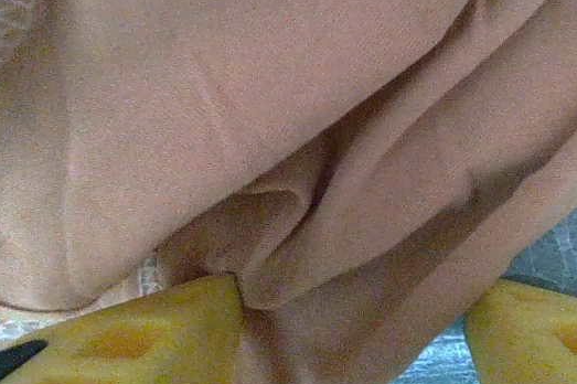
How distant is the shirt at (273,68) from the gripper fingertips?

~2.1in

